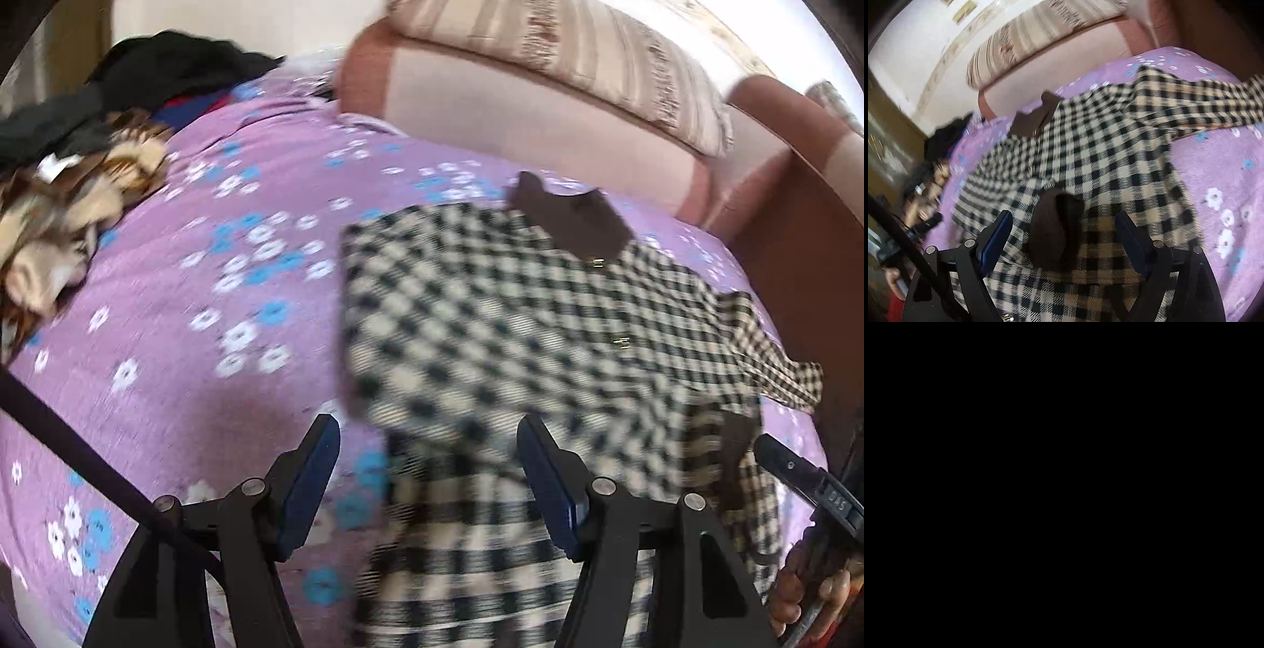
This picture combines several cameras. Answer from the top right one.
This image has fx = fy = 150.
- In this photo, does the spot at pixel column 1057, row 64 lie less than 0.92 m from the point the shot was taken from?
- yes
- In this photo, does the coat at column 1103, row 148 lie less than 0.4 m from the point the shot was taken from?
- yes
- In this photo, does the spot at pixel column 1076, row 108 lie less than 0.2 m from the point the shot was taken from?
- no
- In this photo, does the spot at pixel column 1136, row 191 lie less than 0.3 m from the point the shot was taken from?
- yes
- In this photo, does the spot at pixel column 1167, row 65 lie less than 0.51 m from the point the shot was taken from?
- yes
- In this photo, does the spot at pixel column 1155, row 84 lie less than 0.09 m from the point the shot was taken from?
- no
